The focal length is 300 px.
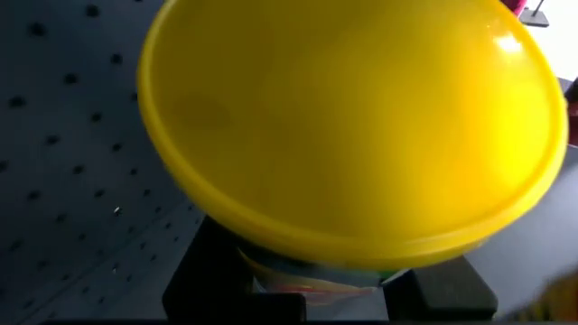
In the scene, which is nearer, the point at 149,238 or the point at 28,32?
the point at 28,32

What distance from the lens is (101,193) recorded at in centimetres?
22.5

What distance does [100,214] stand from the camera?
22.9cm

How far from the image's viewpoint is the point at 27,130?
17.4 centimetres

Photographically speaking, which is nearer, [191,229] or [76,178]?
[76,178]

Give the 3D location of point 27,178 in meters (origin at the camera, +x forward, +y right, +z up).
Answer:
(0.184, -0.164, -0.006)

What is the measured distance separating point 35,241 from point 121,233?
0.057 meters

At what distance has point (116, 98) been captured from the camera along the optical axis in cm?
20.4

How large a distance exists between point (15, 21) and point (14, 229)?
12.7 centimetres

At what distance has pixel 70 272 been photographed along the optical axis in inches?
9.04

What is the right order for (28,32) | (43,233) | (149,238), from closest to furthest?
(28,32) < (43,233) < (149,238)

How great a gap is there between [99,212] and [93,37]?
0.419 feet

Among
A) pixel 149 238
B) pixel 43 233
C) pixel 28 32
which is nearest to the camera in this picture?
pixel 28 32

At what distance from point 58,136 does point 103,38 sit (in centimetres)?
6.9

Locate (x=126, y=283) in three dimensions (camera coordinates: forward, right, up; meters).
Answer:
(0.268, -0.148, -0.105)

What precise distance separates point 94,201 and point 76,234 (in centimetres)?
2.8

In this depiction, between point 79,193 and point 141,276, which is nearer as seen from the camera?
point 79,193

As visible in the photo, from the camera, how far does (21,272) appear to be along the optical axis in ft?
0.667

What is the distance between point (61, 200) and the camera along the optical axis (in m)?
0.205

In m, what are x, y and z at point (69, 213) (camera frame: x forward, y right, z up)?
(0.212, -0.158, -0.032)

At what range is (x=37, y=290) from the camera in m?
0.217

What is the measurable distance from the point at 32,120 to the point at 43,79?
0.025 meters

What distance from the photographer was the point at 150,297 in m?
0.264
